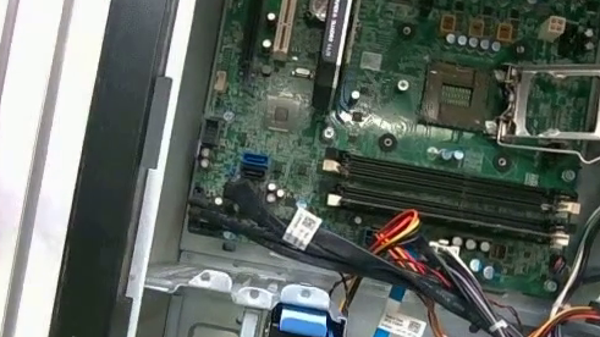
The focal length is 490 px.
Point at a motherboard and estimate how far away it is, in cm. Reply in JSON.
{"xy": [363, 105], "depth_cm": 31.8}
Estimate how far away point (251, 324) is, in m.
0.177
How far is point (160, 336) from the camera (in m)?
0.317
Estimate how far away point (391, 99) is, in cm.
31.7
